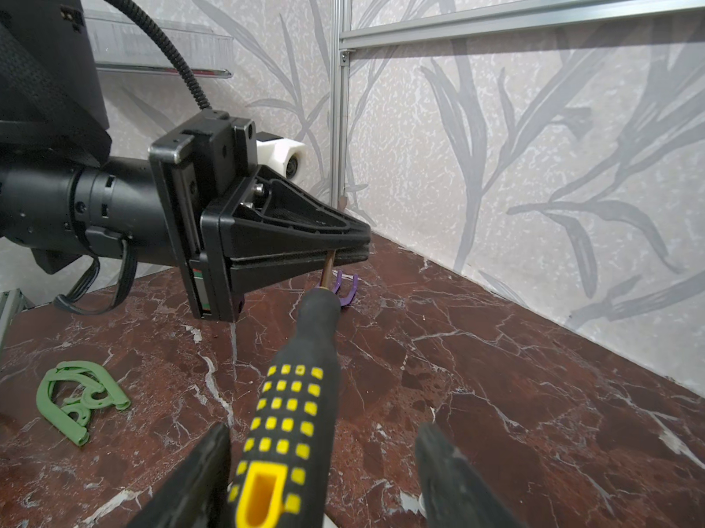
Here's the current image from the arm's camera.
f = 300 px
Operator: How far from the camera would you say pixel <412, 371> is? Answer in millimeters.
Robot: ~401 mm
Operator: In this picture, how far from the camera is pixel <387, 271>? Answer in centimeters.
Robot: ~61 cm
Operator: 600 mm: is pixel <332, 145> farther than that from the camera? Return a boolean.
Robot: true
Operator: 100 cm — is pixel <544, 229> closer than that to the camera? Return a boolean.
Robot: true
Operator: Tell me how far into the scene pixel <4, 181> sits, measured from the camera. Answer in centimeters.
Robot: ~13 cm
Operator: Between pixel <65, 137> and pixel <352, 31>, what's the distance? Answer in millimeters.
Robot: ~701 mm
